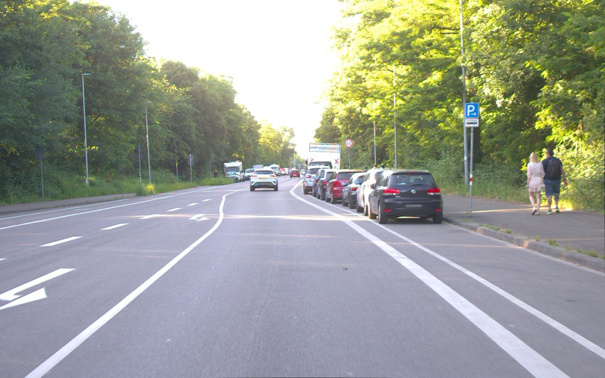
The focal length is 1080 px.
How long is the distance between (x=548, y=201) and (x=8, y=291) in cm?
1863

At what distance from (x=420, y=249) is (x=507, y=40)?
779 inches

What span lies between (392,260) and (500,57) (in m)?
21.4

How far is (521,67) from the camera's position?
36.9 metres

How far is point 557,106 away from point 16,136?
97.3 ft

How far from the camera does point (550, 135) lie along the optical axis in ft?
135

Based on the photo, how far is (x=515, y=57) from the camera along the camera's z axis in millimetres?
37890

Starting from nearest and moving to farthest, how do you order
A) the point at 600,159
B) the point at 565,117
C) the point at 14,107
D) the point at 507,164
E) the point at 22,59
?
the point at 600,159
the point at 565,117
the point at 507,164
the point at 14,107
the point at 22,59

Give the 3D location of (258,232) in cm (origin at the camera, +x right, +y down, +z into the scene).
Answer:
(-97, 109, 2521)

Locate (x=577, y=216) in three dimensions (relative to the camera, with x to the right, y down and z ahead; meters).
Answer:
(7.05, 0.79, 27.52)

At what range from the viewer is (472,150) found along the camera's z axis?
4919cm

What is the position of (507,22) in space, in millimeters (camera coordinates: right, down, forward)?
(7264, -5670, 37899)

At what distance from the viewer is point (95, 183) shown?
2924 inches

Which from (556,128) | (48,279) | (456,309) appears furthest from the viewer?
(556,128)

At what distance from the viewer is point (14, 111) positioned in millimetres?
50396

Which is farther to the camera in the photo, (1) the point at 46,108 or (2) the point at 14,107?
(1) the point at 46,108

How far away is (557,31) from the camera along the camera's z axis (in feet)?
119

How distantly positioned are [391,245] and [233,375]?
13575mm

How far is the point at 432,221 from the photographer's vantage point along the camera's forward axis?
29523mm

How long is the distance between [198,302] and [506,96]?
93.3 ft

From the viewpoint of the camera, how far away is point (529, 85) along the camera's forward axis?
36.9 meters

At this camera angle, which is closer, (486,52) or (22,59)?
(486,52)

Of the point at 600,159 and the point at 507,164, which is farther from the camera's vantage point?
the point at 507,164
